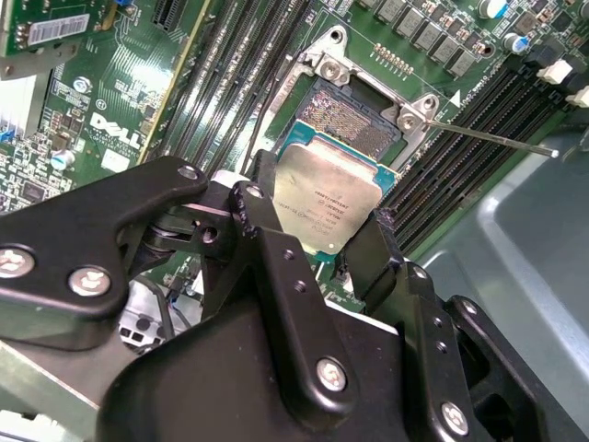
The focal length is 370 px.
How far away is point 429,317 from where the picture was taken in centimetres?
9.5

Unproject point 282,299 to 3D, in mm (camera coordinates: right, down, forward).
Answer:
(-2, 16, 72)

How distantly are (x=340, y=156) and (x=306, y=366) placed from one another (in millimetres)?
95

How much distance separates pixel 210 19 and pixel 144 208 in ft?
0.367

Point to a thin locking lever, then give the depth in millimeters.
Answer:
(497,138), 135 millimeters

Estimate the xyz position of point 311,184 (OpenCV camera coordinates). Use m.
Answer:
(0.007, -0.013, 0.142)

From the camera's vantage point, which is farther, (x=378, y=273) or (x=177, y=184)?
(x=378, y=273)

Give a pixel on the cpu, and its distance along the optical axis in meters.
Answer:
(327, 198), 0.144 meters

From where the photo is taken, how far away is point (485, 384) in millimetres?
96

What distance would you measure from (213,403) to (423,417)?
3.9cm

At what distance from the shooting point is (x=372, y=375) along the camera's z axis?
0.076 m

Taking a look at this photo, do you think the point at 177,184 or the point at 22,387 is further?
the point at 177,184

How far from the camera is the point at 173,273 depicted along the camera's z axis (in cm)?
24.4

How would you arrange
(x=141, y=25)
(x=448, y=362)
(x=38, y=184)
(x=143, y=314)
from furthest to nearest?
(x=143, y=314) > (x=38, y=184) > (x=141, y=25) > (x=448, y=362)

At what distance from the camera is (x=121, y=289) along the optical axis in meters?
0.063

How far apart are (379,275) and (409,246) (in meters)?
0.106

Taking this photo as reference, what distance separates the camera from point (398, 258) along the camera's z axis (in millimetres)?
127

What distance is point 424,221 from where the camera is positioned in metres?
0.215

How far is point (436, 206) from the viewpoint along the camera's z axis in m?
0.208
